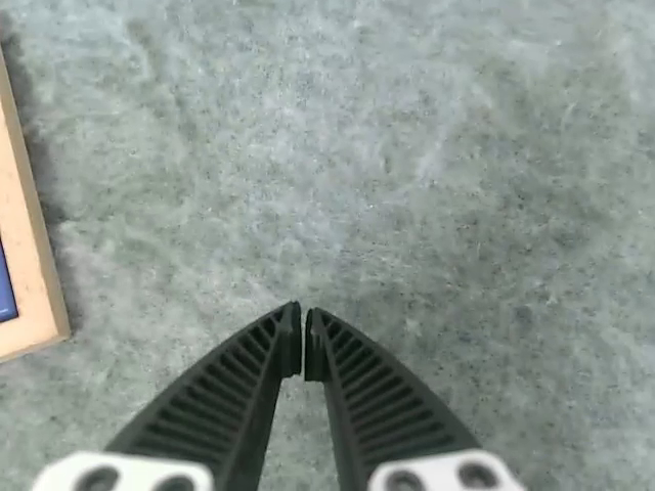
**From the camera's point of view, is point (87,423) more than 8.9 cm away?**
Yes

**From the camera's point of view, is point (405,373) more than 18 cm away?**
No

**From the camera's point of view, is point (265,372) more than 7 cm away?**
Yes

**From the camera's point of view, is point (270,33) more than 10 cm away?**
Yes

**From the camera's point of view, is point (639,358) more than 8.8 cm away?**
Yes

